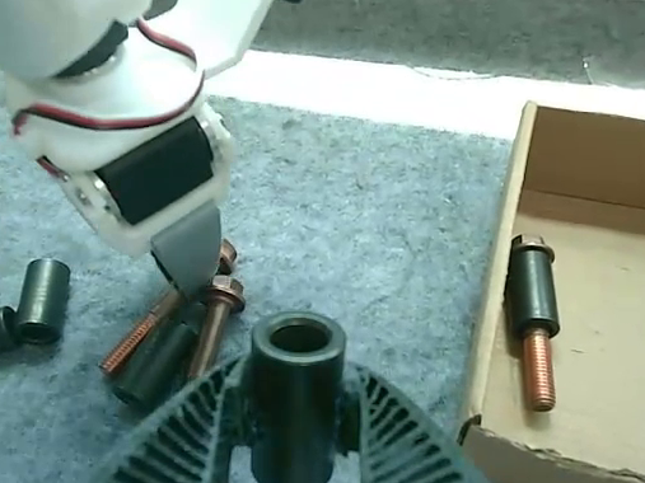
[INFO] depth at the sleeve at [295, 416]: 11.1 cm
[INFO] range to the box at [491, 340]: 17.4 cm
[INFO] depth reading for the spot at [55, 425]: 21.8 cm
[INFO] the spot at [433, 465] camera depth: 9.0 cm
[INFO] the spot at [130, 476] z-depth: 8.6 cm
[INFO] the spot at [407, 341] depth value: 23.3 cm
